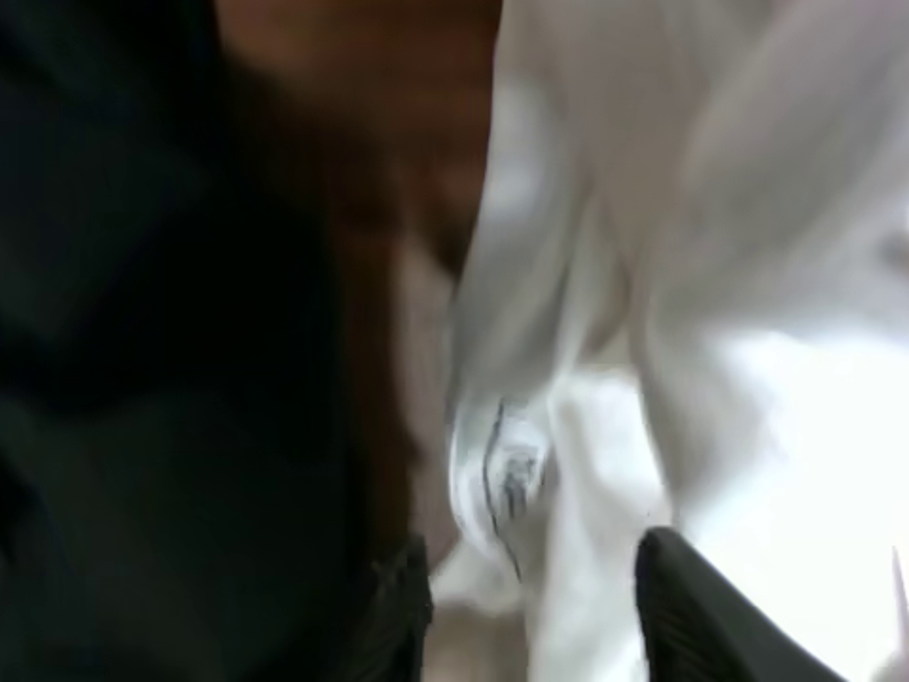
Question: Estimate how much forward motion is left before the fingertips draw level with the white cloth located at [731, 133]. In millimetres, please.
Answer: Around 34 mm to go.

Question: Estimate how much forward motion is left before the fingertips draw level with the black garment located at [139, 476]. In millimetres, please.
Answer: Around 15 mm to go.

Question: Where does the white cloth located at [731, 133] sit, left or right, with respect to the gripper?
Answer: Confirmed: right.

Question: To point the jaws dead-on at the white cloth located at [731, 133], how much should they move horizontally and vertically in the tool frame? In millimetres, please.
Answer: Go 34 mm right and 59 mm up.

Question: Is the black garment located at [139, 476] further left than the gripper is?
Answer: yes

